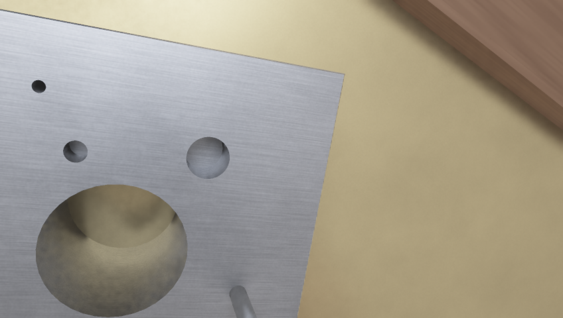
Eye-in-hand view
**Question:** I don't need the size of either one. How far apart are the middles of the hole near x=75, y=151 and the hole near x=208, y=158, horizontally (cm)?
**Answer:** 4

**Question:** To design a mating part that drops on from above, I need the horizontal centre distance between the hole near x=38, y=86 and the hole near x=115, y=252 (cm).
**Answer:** 6

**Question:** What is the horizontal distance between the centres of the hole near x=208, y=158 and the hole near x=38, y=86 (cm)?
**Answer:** 6

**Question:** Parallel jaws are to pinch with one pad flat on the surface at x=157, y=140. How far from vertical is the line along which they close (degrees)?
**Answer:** 0

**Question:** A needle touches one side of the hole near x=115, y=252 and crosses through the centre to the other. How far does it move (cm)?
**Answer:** 5

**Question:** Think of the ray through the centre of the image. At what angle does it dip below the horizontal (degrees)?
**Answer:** 69

